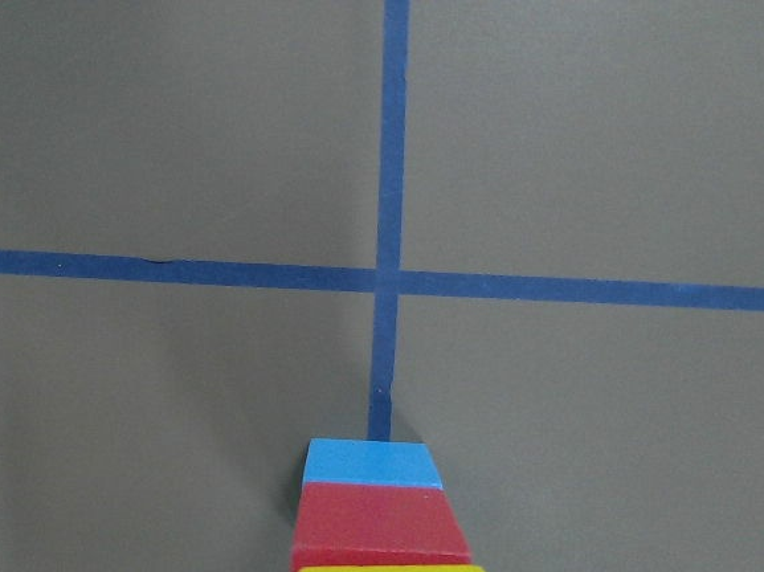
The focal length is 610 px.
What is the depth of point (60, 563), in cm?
27.0
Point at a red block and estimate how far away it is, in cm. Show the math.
Location: (350, 523)
Opposite edges: (294, 532), (454, 516)
Span in the image = sqrt((454 - 294)^2 + (532 - 516)^2) = 161 px
True span ≈ 5.1 cm
Depth = focal length * true span / span in the image = 610 * 5.1 / 161 = 19.3 cm
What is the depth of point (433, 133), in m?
0.252
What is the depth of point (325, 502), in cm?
19.9
